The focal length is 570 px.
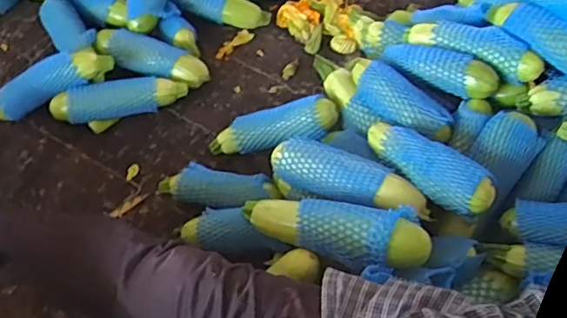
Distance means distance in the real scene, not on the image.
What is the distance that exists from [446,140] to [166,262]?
18.05 inches

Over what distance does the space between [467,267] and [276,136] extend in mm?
384

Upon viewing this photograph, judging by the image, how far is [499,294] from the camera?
743 millimetres

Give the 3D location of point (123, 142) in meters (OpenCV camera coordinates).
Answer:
(-0.287, -0.030, 1.014)

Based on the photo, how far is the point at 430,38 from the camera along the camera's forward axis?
0.95 m

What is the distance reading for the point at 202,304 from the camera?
59.3 centimetres

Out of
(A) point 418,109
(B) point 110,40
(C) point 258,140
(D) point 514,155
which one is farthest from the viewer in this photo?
(B) point 110,40

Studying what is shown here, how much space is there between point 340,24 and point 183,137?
41.2 centimetres

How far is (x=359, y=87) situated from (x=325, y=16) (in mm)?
327

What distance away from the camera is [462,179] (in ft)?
2.42

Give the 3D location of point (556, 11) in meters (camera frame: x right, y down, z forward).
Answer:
(0.404, -0.218, 0.836)

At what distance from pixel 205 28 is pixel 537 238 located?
2.509 ft

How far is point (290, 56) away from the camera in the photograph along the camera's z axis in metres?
1.16

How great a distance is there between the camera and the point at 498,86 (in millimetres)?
875

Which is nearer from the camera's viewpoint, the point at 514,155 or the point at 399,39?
the point at 514,155

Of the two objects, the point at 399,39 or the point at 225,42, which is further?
the point at 225,42

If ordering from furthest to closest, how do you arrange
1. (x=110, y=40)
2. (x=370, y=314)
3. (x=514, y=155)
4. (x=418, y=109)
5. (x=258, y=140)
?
(x=110, y=40), (x=258, y=140), (x=418, y=109), (x=514, y=155), (x=370, y=314)

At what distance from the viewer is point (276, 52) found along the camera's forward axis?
1.17m

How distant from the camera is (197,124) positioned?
3.442 ft

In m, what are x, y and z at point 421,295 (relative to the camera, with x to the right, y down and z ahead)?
(0.141, 0.140, 0.578)

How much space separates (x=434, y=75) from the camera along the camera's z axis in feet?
2.93

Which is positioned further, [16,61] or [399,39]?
[16,61]

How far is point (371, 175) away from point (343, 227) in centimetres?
10.5
